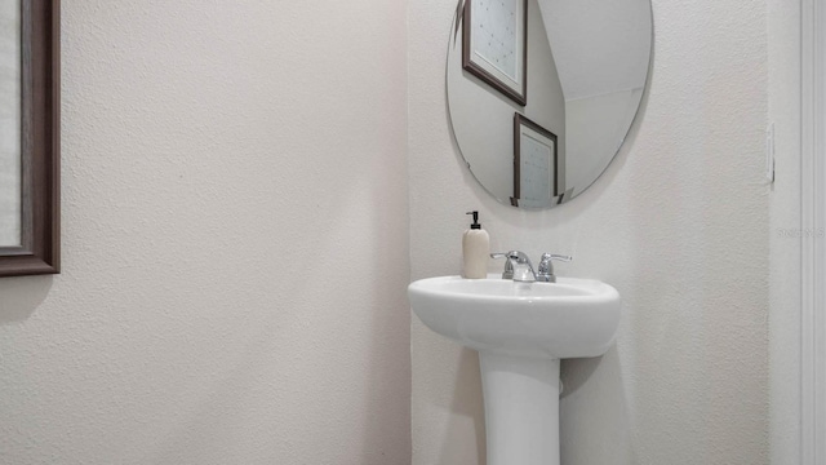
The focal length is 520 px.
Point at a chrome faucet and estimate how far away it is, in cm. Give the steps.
Position in the image: (525, 266)
Edge pixels: (491, 257), (571, 260)
Size in the image = sqrt((571 - 491)^2 + (260 - 257)^2) = 80 px
Real size ≈ 22.2 cm
Distance = focal length * real size / size in the image = 520 * 22.2 / 80 = 144.3 cm
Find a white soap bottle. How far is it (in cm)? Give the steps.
Position in the image: (475, 249)
Edge pixels: (475, 211), (475, 278)
Size in the image = 278 - 211 = 67 px
Real size ≈ 19.3 cm
Distance = focal length * real size / size in the image = 520 * 19.3 / 67 = 149.8 cm
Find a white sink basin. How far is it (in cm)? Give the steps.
Position in the image: (519, 314)
Edge pixels: (411, 304), (617, 322)
Size in the image = sqrt((617 - 411)^2 + (322 - 304)^2) = 207 px
Real size ≈ 46.5 cm
Distance = focal length * real size / size in the image = 520 * 46.5 / 207 = 116.8 cm
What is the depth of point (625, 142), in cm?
138.6
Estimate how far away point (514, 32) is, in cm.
157.9
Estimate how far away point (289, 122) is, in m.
1.374
